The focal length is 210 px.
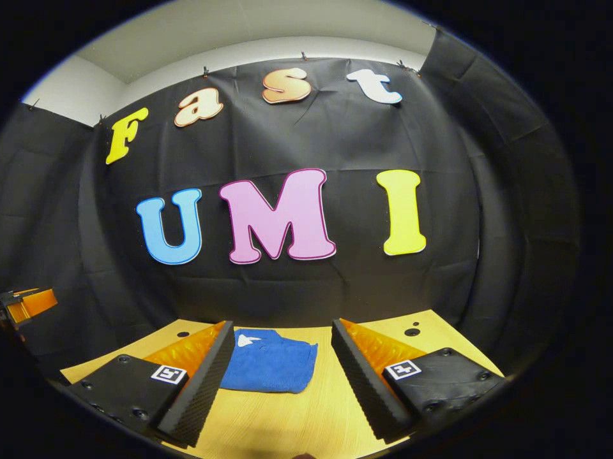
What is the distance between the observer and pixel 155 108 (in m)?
0.616

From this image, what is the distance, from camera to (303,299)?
0.680 metres

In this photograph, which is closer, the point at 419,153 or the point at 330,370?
the point at 330,370

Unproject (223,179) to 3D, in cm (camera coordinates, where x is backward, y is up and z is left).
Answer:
(-65.5, 20.5, 28.8)

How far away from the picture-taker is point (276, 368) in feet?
1.438

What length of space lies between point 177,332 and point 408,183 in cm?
111.2

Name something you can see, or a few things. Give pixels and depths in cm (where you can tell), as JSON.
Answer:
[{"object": "wooden table", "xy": [269, 427]}, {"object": "blue garment", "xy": [269, 366], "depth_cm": 44.7}]

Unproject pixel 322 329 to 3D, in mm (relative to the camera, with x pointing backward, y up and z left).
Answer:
(-678, -424, -76)

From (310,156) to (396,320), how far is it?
2.402 feet

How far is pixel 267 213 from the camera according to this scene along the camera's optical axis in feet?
2.120

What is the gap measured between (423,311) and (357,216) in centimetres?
51.6

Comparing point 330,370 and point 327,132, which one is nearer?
point 330,370

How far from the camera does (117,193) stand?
639 millimetres

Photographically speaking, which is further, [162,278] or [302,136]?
[162,278]

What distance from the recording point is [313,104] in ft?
2.030

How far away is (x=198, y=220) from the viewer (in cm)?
67.1

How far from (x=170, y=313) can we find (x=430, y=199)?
122.5 centimetres

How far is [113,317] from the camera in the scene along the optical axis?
0.632 m
